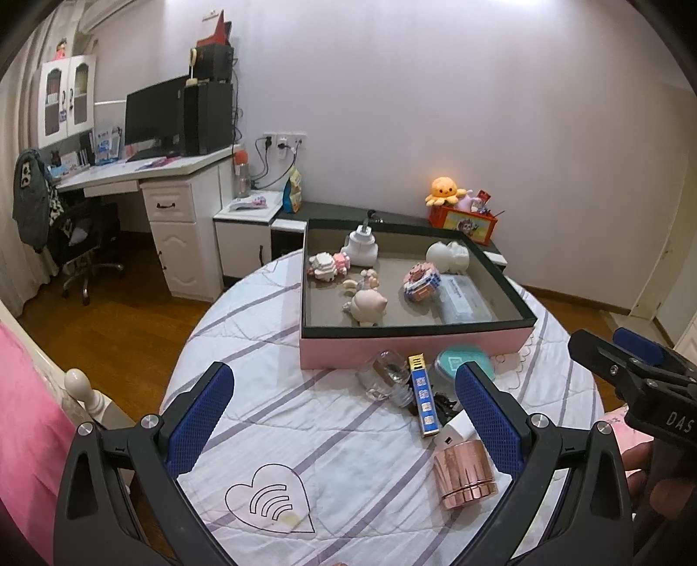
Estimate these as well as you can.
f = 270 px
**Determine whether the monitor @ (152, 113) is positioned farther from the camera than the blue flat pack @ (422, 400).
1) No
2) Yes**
2

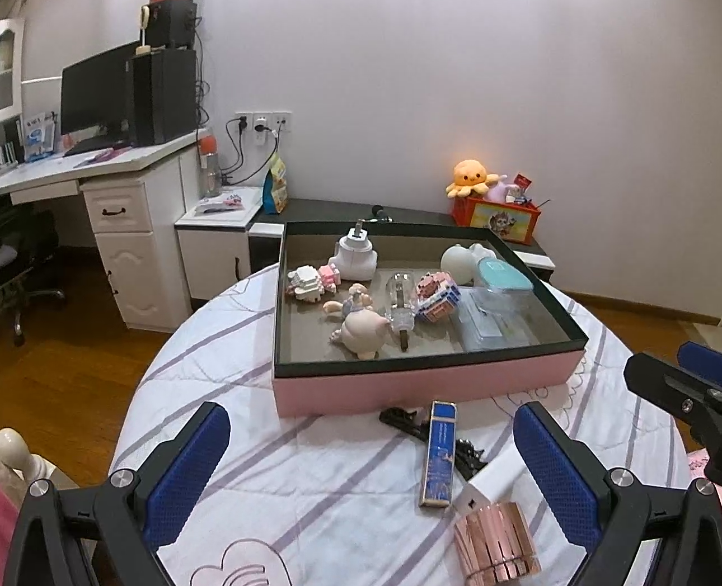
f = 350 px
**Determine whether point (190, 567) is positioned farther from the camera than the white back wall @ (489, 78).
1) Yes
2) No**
2

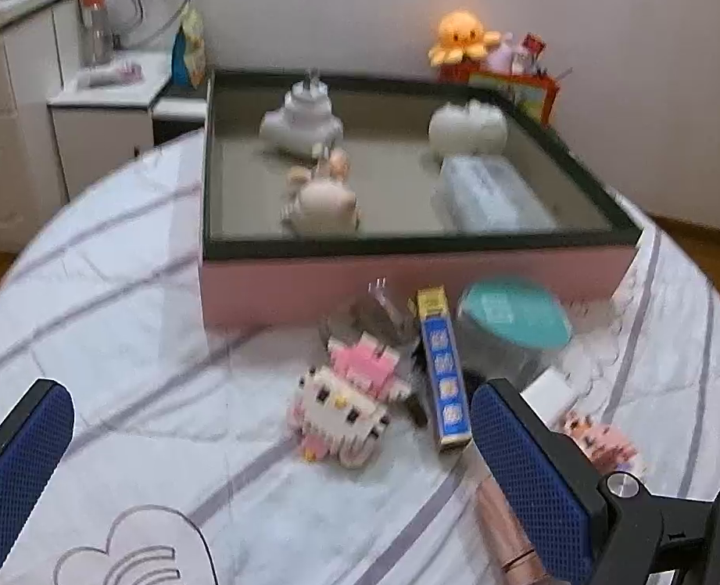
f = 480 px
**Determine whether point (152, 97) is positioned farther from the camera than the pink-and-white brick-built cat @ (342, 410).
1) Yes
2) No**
1

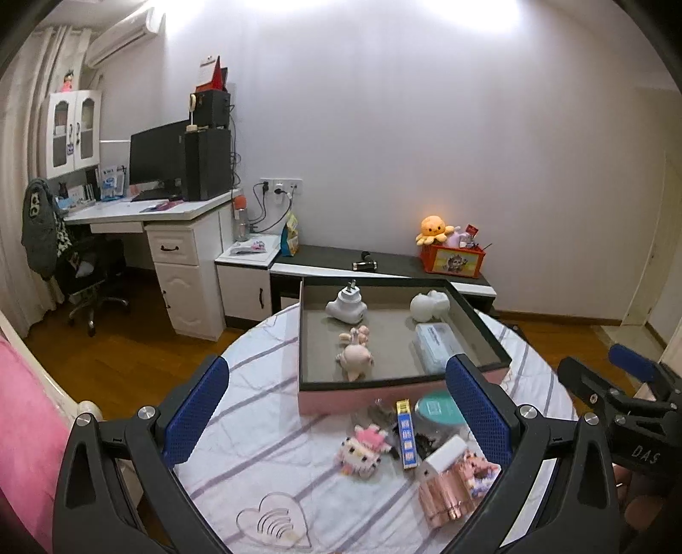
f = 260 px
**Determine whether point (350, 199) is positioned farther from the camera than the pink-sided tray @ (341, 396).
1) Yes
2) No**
1

